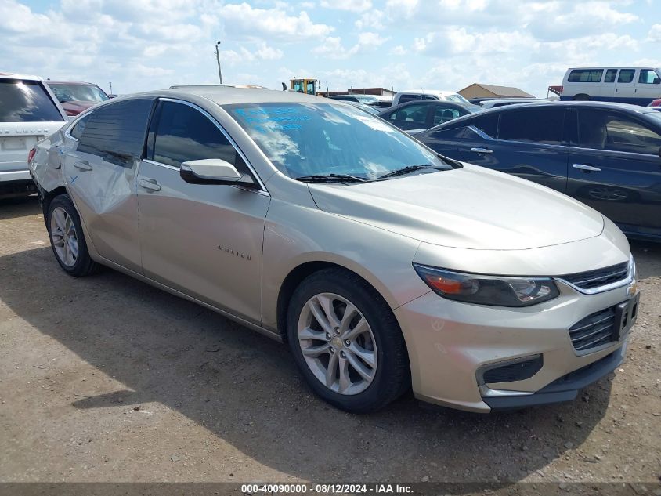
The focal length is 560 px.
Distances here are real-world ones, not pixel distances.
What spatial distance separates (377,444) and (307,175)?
4.89ft

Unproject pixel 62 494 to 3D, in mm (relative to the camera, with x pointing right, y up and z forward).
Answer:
(-1143, -1052, 2407)

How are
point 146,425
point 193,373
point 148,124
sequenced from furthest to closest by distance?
point 148,124 > point 193,373 > point 146,425

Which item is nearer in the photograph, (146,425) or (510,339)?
(510,339)

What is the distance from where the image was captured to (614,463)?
2.55 metres

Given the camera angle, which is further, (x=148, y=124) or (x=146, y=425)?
(x=148, y=124)

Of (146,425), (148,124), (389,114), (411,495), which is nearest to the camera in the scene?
(411,495)

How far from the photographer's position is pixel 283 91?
4.25 m

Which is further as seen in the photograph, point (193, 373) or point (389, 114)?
point (389, 114)

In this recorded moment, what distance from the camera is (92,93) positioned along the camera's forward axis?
1361 cm

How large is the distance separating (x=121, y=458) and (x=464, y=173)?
2.68 m

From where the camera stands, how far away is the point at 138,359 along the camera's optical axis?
3.57m

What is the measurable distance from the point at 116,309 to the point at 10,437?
1.62 metres

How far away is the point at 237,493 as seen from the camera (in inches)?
94.8

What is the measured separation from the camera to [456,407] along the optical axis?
2566 millimetres

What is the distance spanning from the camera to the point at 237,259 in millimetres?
3280

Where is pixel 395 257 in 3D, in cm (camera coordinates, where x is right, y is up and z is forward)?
(30, -4, 260)

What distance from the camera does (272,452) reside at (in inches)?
105

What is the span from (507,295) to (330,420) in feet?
3.68

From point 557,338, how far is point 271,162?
1783 mm

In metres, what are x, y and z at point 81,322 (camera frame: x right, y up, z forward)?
(-1.81, -0.54, 4.10)

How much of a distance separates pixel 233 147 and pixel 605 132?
4186 mm

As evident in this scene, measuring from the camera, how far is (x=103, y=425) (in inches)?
113
